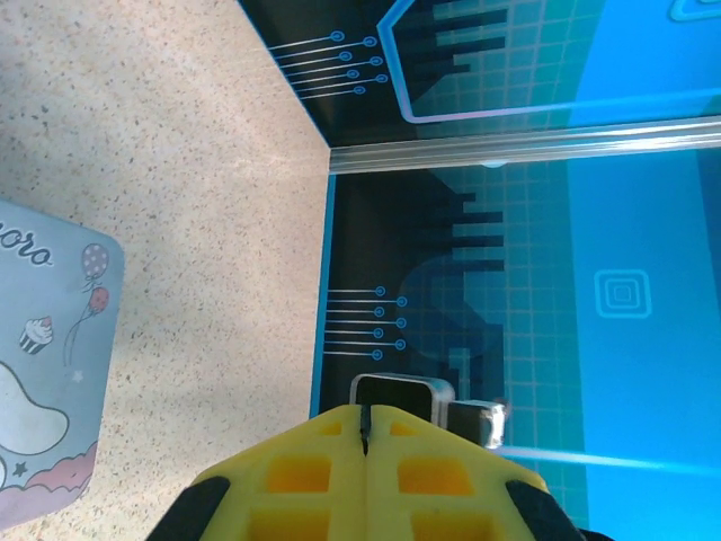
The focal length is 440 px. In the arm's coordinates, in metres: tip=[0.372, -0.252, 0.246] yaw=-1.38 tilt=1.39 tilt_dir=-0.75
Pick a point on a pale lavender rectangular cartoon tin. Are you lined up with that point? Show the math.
Pale lavender rectangular cartoon tin: pixel (61, 269)
Where the gripper would land if it went straight down: left of the image
Error right in the image: about 0.062 m
Error up in the image: about 0.049 m
Image right, in the arm's axes = (cos(yaw), sin(yaw)) = (cos(-1.38), sin(-1.38)) = (0.190, -0.982)
Image up, in the arm's axes = (-sin(yaw), cos(yaw)) = (0.982, 0.190)
Move = error right * image right + error up * image up = 0.062 * (0.190, -0.982) + 0.049 * (0.982, 0.190) = (0.060, -0.052) m
Target = tip + move = (0.372, -0.252) + (0.060, -0.052) = (0.432, -0.304) m
Distance to move = sqrt(0.060^2 + (-0.052)^2) = 0.079 m
Lined up (within 0.02 m)? 0.079 >= 0.02, so no
